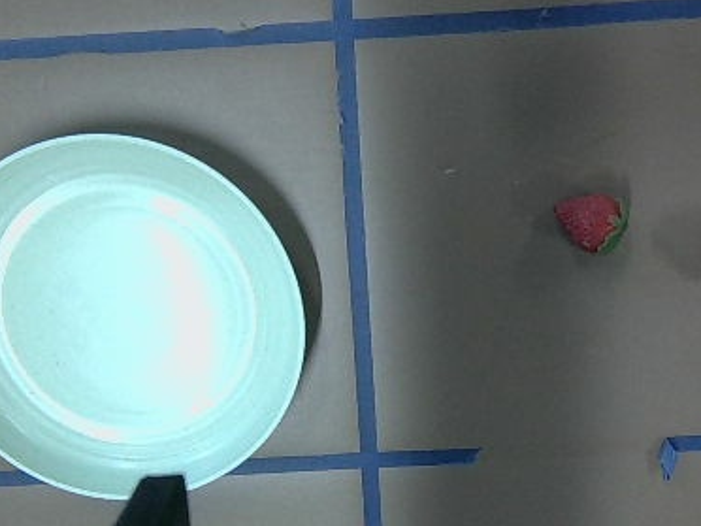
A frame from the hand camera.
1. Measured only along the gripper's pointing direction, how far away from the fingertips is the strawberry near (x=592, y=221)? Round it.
29 cm
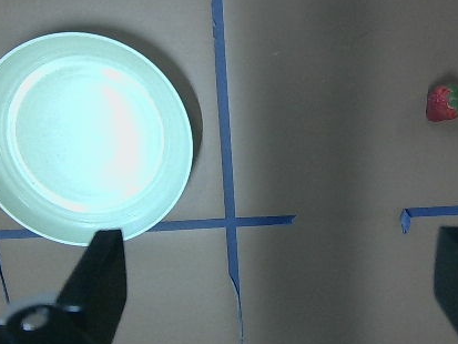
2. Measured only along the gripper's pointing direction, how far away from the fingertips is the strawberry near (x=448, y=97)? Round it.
29 cm
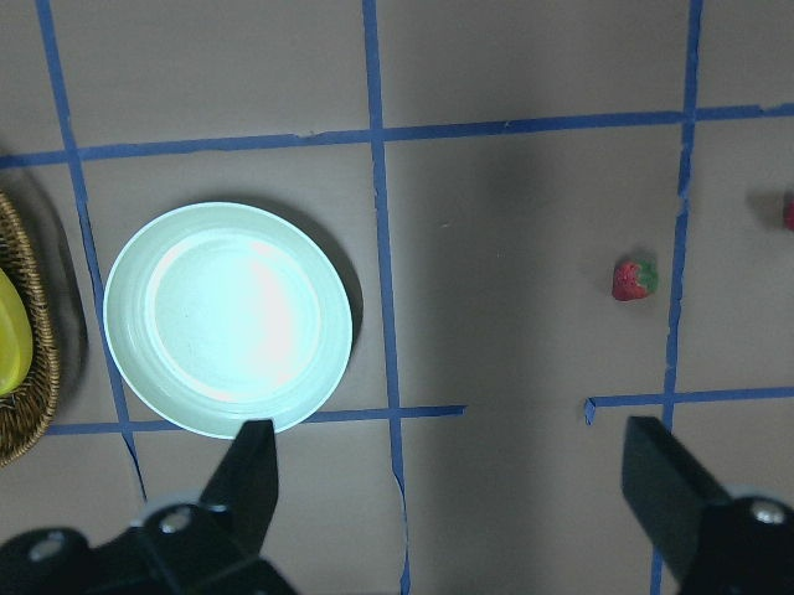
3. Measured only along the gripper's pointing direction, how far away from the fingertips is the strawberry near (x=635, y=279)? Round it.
29 cm
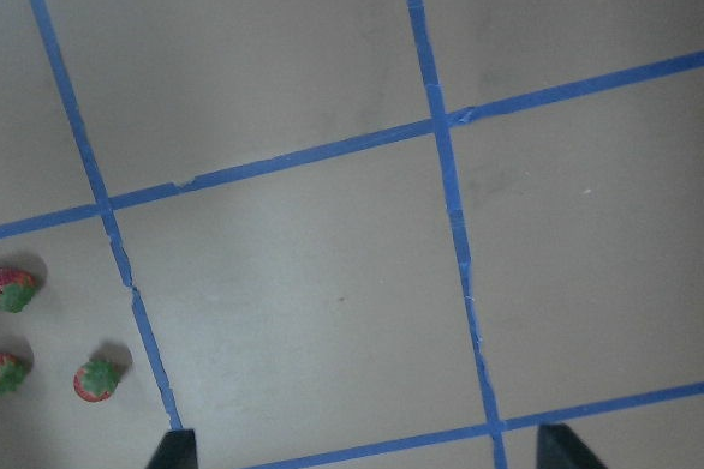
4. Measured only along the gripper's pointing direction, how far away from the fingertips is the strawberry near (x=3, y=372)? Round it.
25 cm
